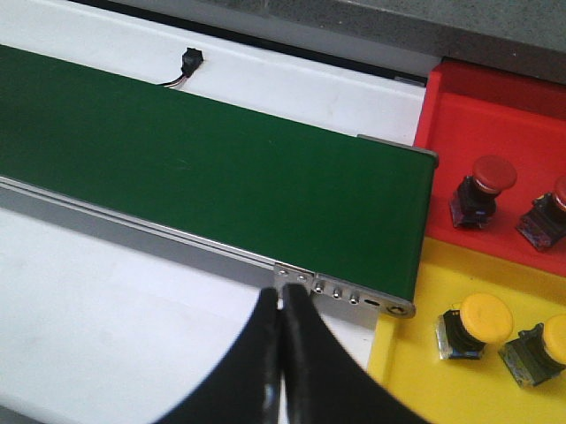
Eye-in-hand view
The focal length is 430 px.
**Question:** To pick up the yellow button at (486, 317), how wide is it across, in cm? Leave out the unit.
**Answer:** 3.7

